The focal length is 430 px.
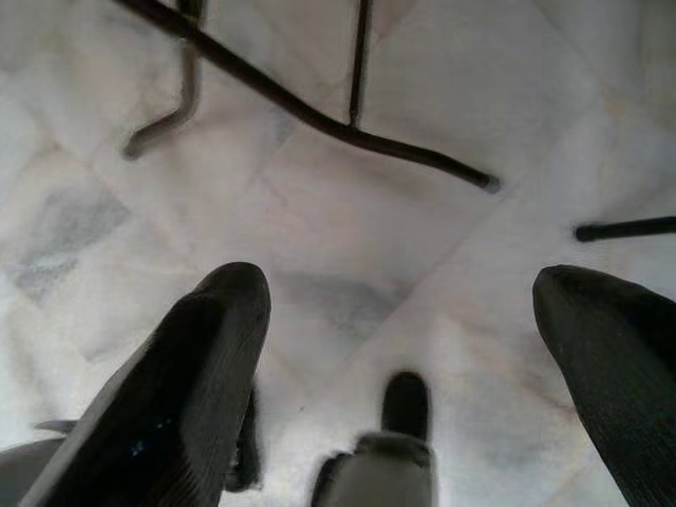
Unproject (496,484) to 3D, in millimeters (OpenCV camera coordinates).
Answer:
(227, 331, 601)

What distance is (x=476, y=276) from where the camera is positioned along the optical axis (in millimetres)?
640

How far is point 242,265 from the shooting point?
10.7 centimetres

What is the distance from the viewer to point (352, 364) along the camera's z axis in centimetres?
65.4

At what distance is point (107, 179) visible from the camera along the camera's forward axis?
0.798 m

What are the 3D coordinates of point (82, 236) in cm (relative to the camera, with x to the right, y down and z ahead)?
(-46.9, -2.8, 78.1)

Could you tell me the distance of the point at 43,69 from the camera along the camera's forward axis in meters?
0.888

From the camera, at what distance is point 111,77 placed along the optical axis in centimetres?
85.4

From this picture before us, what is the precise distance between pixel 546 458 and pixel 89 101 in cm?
102.5

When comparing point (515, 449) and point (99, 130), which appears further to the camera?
point (99, 130)

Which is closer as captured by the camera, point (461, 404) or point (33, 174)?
point (461, 404)

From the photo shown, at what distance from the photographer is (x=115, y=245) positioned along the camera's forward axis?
0.762m

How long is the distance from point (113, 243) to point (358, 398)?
0.510 m

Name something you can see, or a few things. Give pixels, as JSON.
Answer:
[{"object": "pale marble-tile floor", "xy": [349, 242]}]

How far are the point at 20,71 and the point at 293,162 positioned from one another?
665mm

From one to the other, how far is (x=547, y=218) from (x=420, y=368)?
0.295m

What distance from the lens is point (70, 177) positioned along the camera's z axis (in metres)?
0.819

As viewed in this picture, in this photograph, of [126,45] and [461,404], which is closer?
[461,404]
